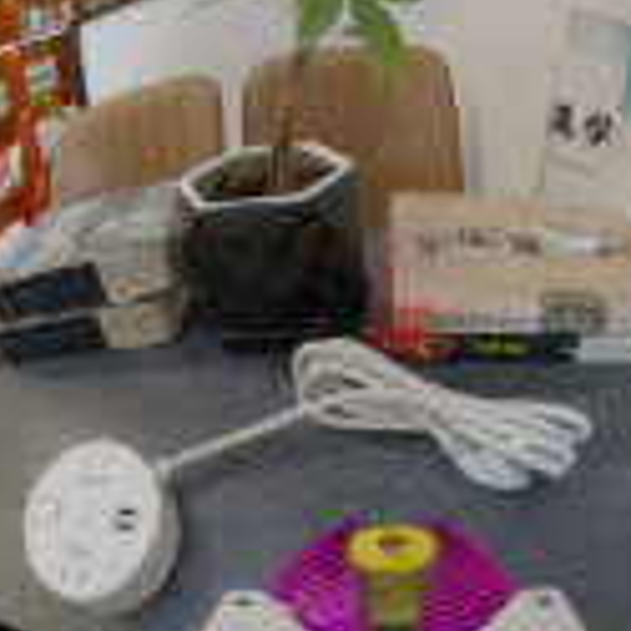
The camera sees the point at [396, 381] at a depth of 241 millimeters.
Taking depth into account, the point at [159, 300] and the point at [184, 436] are 108 millimeters apart.
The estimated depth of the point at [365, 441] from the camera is 250 millimeters.
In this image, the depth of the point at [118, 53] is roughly 1121 millimeters.
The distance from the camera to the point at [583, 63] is 214 millimeters.
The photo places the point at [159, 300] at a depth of 321 millimeters.
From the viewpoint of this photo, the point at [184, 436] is 269 millimeters away.
